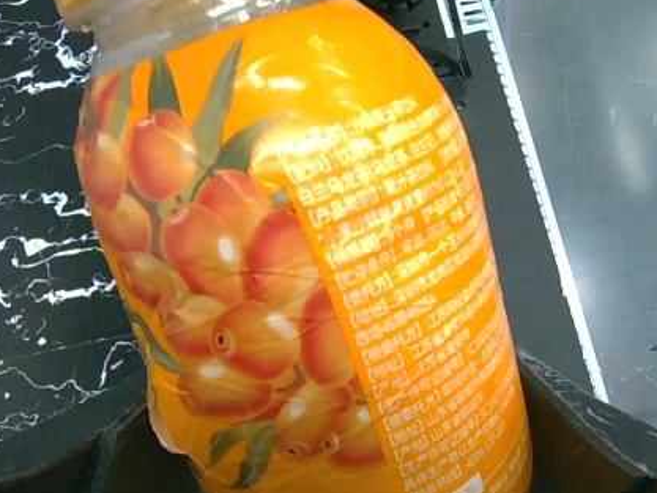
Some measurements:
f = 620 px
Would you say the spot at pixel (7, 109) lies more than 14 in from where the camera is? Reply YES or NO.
YES.
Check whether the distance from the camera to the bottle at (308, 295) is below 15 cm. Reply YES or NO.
YES.
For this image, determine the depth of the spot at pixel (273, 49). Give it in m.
0.076 m.
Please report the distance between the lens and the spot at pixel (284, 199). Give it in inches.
2.9 in.
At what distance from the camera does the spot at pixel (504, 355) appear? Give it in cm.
9.8 cm.
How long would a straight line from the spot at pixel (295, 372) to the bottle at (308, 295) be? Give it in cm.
1.1 cm.
